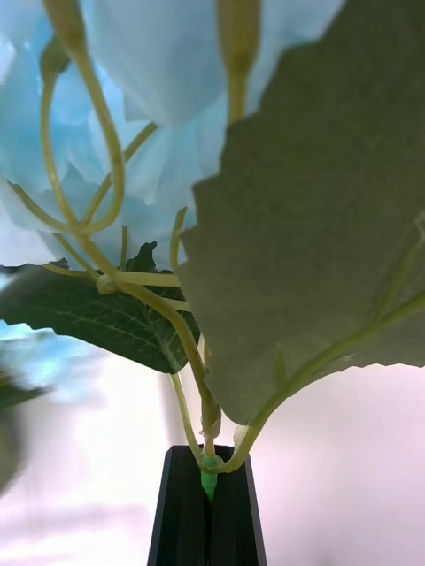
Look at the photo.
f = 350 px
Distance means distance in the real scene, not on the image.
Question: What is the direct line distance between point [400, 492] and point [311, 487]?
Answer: I get 7.5 centimetres.

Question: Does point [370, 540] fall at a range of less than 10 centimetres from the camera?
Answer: no

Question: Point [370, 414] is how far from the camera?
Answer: 29.8 centimetres, roughly.

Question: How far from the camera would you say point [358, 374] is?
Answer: 30.3 centimetres.

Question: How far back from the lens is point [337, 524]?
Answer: 28.7 centimetres, roughly.

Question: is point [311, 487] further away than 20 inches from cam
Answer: no

